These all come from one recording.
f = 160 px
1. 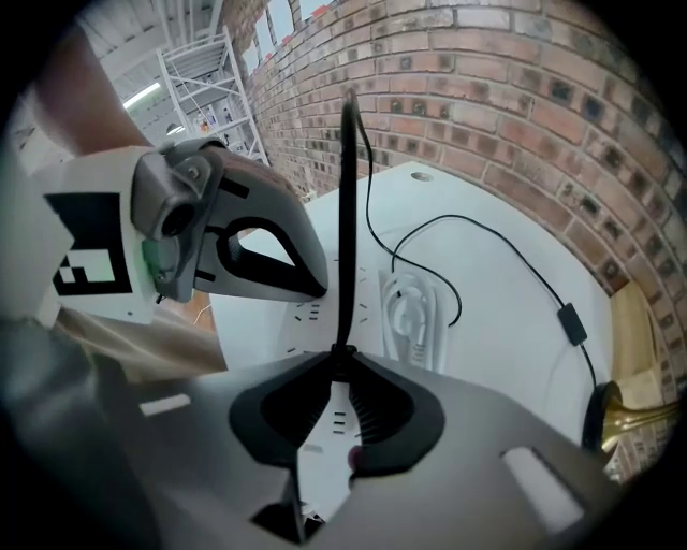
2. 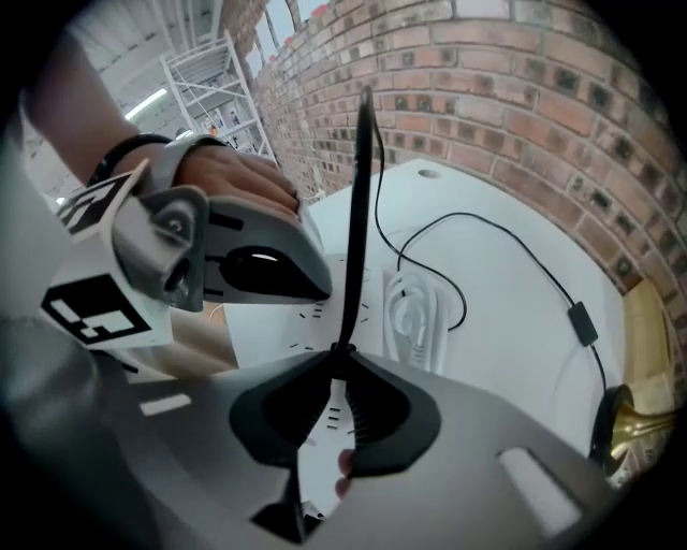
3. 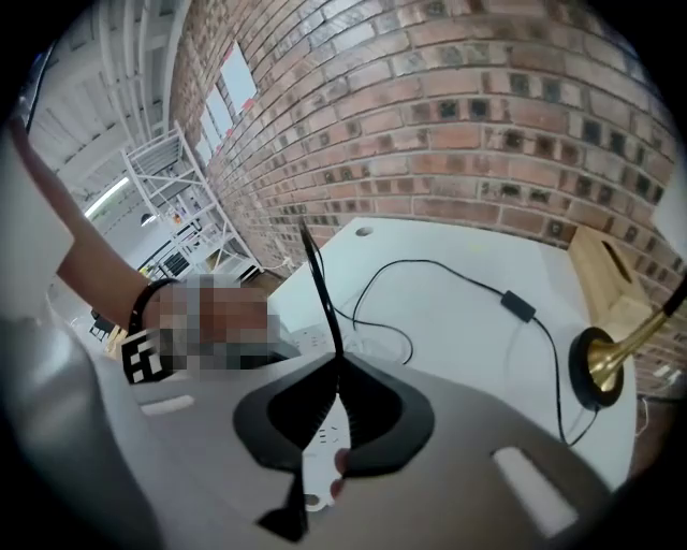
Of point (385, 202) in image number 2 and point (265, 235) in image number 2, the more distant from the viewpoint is point (385, 202) in image number 2.
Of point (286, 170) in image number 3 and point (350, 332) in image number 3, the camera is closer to point (350, 332) in image number 3.
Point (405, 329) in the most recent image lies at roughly 236 mm from the camera.
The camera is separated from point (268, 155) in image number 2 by 1410 mm.
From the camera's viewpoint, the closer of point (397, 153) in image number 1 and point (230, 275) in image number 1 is point (230, 275) in image number 1.
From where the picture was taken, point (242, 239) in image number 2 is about 76 mm away.
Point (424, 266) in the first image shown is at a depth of 192 mm.
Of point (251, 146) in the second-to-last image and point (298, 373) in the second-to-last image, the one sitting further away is point (251, 146) in the second-to-last image.
